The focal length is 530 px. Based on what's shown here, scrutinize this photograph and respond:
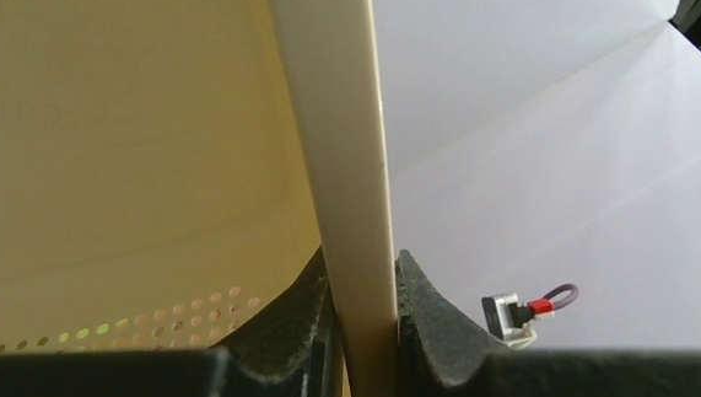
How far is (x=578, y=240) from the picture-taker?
86.5cm

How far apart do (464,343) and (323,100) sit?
0.142ft

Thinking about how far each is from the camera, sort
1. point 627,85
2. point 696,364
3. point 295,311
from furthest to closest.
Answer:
point 627,85, point 295,311, point 696,364

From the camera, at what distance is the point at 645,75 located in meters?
0.920

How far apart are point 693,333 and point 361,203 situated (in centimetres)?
90.3

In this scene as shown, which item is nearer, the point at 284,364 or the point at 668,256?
the point at 284,364

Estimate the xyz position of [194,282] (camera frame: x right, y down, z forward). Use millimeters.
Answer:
(-65, 35, 225)

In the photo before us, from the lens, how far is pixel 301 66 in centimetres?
7.8

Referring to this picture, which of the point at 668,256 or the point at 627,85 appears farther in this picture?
the point at 627,85

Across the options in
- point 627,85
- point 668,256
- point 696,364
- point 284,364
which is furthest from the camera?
point 627,85

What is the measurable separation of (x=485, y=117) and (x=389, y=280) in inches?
35.05

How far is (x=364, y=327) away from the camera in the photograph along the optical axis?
0.102 m

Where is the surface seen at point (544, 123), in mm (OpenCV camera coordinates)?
(347, -134, 931)

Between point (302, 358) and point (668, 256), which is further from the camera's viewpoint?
point (668, 256)

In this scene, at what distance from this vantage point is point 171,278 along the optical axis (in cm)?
22.5

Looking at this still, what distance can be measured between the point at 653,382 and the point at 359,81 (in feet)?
0.190

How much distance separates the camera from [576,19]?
821mm

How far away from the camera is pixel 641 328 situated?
2.651 feet

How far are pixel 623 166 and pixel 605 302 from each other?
0.770 ft

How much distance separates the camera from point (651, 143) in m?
0.882

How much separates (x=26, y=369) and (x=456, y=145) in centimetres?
95.3

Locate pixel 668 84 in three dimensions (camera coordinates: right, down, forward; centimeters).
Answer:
(56.5, -20.3, 90.6)

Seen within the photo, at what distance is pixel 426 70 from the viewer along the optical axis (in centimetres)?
77.3
